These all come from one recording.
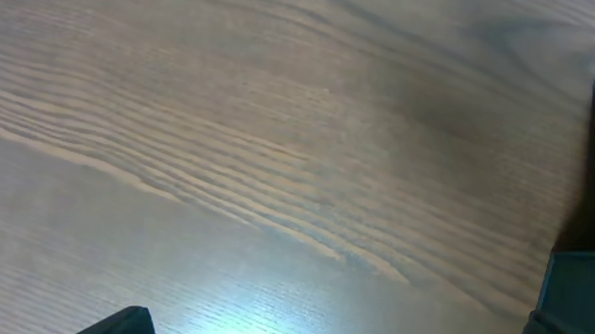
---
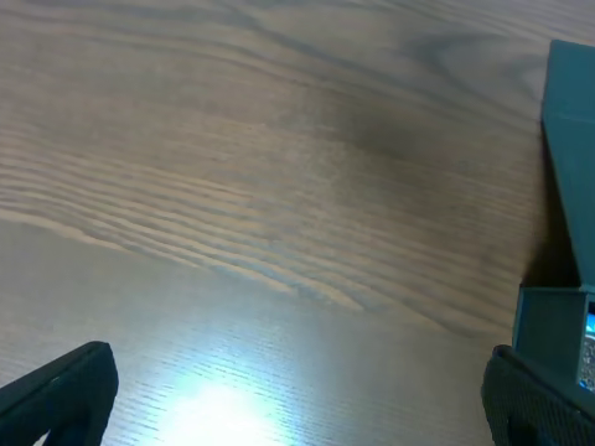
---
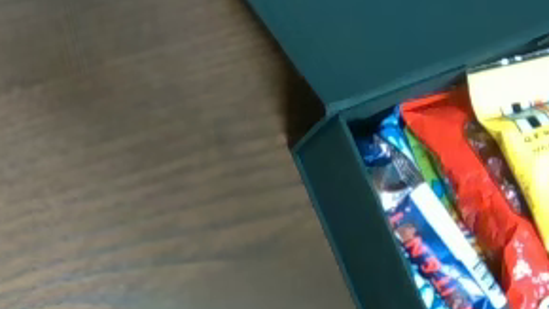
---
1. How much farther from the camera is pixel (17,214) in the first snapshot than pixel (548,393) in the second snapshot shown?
31.7 centimeters
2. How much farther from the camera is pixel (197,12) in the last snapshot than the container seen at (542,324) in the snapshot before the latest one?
7.4 centimeters
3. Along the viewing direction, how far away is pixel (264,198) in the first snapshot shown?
36.8 centimeters
